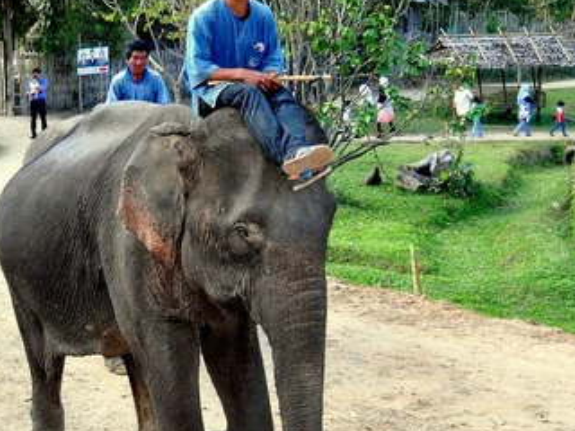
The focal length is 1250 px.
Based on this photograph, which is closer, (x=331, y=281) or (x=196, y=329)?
(x=196, y=329)

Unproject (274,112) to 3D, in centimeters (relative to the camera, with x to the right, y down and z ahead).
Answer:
(-6, -48, 579)

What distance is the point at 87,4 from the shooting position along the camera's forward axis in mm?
27445

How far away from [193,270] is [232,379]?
0.87m

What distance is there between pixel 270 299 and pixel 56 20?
24.6 metres

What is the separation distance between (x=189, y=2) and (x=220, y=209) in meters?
14.9

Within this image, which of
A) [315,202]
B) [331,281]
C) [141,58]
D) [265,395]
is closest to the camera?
[315,202]

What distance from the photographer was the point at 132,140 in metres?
6.72

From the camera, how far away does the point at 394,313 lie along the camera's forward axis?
12871 millimetres

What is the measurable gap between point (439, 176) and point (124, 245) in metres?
15.0

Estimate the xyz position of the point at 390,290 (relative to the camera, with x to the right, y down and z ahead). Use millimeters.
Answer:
(1162, 840, 14075)

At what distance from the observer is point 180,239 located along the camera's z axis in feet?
19.5

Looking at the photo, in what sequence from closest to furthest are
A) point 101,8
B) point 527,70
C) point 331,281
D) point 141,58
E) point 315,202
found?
point 315,202, point 141,58, point 331,281, point 101,8, point 527,70

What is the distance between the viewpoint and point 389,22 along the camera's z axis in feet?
54.2

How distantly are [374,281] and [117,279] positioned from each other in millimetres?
8316

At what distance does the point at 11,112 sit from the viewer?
28654mm

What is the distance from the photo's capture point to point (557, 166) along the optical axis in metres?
27.3

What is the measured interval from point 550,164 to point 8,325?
1833 centimetres

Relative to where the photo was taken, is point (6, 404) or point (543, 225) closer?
point (6, 404)

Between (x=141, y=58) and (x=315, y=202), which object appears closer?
(x=315, y=202)

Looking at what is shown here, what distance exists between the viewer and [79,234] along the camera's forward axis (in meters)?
6.98

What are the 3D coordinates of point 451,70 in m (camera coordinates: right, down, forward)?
(2.13, -1.88, 16.35)

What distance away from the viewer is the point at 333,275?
14.5 meters
